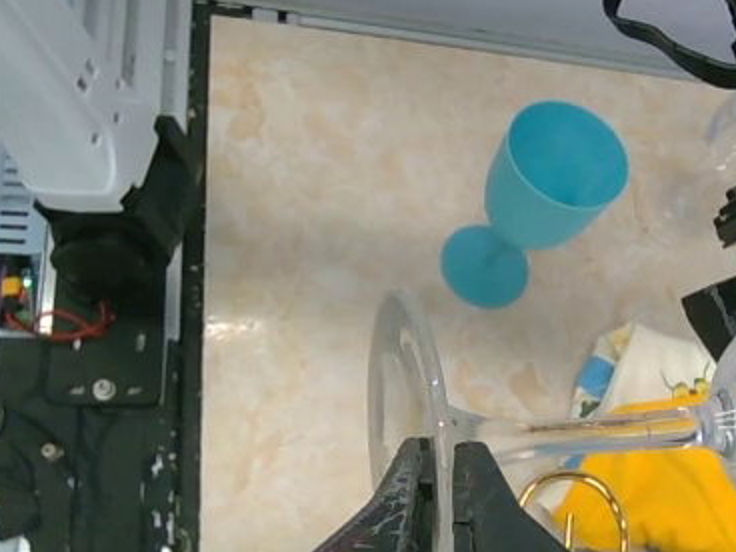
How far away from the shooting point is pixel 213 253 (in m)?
0.601

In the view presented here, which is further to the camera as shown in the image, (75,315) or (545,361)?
(545,361)

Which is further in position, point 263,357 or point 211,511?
point 263,357

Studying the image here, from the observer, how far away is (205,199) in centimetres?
61.8

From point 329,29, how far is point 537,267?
27.9 centimetres

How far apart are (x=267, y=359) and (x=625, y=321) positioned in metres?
0.298

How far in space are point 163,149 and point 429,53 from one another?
34.0cm

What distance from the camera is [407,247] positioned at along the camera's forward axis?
63.3 centimetres

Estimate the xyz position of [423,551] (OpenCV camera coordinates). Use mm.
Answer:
(6, 32, 88)

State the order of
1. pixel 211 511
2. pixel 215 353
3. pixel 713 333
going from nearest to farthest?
pixel 713 333, pixel 211 511, pixel 215 353

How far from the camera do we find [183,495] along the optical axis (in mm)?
523

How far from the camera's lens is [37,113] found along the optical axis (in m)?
0.379

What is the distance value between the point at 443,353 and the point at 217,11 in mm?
351

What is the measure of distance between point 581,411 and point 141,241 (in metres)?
0.333

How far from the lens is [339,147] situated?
66.2 centimetres

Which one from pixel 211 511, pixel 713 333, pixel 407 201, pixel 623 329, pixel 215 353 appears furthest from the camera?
pixel 407 201

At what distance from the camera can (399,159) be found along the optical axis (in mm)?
668

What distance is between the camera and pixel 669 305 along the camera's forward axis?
2.164 feet

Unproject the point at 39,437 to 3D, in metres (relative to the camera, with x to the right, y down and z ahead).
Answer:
(-0.206, 0.102, 0.516)

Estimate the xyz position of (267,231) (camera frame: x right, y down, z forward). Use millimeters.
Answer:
(-75, -33, 616)

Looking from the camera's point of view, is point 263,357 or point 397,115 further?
point 397,115

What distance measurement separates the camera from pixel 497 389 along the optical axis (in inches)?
23.44

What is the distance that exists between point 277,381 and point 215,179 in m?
0.168
